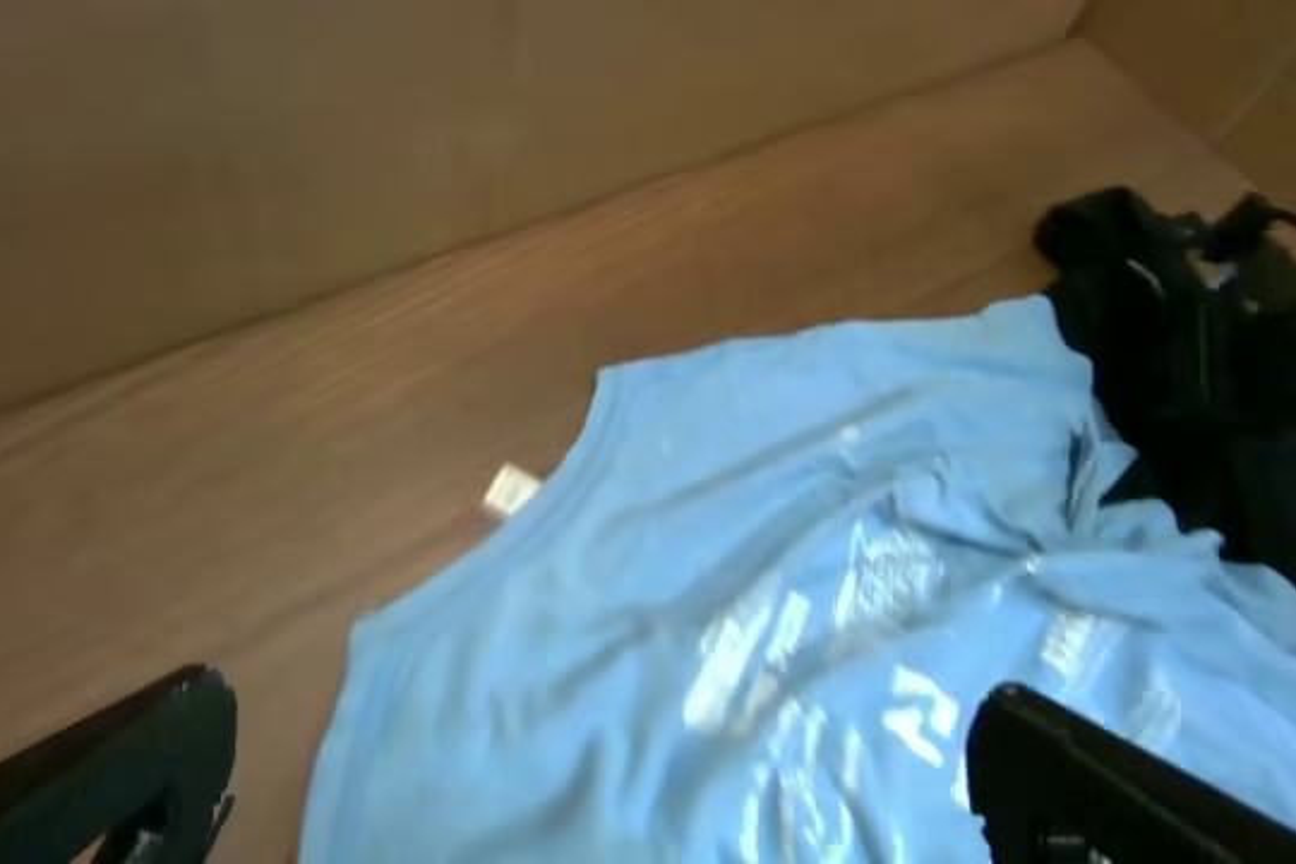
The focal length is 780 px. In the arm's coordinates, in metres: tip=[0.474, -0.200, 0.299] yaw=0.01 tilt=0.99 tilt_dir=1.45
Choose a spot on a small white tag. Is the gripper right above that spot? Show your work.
Small white tag: at (517, 483)
Going straight down, the gripper lands at: (476, 830)
Gap right in the image ~ 0.008 m
Gap up in the image ~ 0.174 m
Image right, in the arm's axes = (cos(yaw), sin(yaw)) = (cos(0.01), sin(0.01)) = (1.000, 0.010)
Image up, in the arm's axes = (-sin(yaw), cos(yaw)) = (-0.010, 1.000)
Move = gap right * image right + gap up * image up = 0.008 * (1.000, 0.010) + 0.174 * (-0.010, 1.000) = (0.006, 0.174) m
New position = tip + move = (0.474, -0.200) + (0.006, 0.174) = (0.480, -0.026) m
Length of the move = sqrt(0.006**2 + 0.174**2) = 0.174 m
Lined up (within 0.02 m)? 0.174 >= 0.02, so no
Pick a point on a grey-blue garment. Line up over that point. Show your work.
Grey-blue garment: at (814, 548)
Going straight down, the gripper lands at: (476, 830)
Gap right in the image ~ 0.179 m
Gap up in the image ~ 0.147 m
Image right, in the arm's axes = (cos(yaw), sin(yaw)) = (cos(0.01), sin(0.01)) = (1.000, 0.010)
Image up, in the arm's axes = (-sin(yaw), cos(yaw)) = (-0.010, 1.000)
Move = gap right * image right + gap up * image up = 0.179 * (1.000, 0.010) + 0.147 * (-0.010, 1.000) = (0.178, 0.149) m
New position = tip + move = (0.474, -0.200) + (0.178, 0.149) = (0.652, -0.051) m
Length of the move = sqrt(0.178**2 + 0.149**2) = 0.232 m
Lined up before moving (within 0.02 m)? 0.232 >= 0.02, so no
